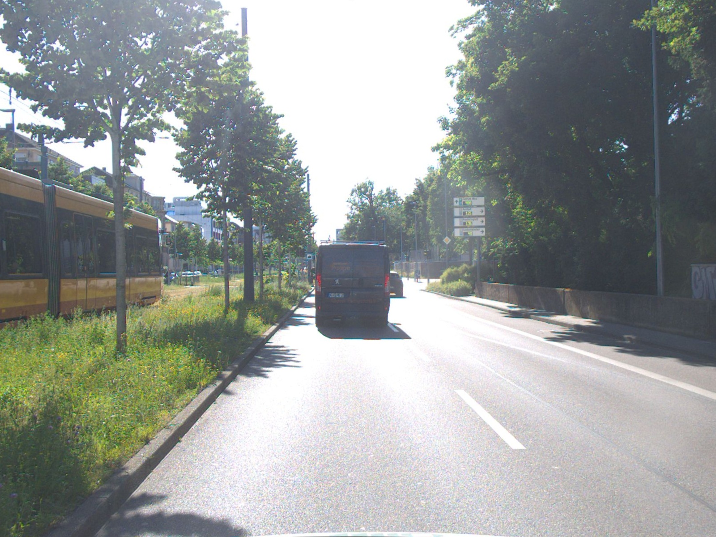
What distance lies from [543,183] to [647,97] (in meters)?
4.33

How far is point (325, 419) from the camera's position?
7.52 metres

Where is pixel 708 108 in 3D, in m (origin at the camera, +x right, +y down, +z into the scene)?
(7.91, -3.45, 16.40)

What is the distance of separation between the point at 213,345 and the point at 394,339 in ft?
20.8

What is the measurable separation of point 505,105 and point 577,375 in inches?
719

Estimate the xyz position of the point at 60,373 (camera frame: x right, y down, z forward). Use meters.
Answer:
(-3.62, 1.21, 8.74)

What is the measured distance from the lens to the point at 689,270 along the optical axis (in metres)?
18.7

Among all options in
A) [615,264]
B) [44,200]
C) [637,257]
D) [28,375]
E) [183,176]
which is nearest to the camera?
[28,375]

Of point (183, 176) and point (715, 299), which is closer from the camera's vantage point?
point (715, 299)

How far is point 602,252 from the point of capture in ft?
82.2

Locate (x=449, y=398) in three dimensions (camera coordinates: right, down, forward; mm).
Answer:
(1107, 1503, 8803)

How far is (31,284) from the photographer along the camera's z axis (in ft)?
48.9

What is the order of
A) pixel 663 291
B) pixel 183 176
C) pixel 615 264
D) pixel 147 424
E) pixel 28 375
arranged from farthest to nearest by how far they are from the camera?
pixel 615 264 → pixel 183 176 → pixel 663 291 → pixel 28 375 → pixel 147 424

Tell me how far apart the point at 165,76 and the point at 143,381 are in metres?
4.20

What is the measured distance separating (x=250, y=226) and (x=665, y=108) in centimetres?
1340

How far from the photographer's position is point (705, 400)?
8.71 metres

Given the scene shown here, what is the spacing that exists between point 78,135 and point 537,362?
309 inches

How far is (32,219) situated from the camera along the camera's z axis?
48.7 feet

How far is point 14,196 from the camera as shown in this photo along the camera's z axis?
14.3 m

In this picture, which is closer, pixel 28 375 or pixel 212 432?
pixel 212 432

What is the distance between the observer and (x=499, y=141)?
2372 cm

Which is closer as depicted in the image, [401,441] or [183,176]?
[401,441]

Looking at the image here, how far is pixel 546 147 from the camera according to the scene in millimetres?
22286
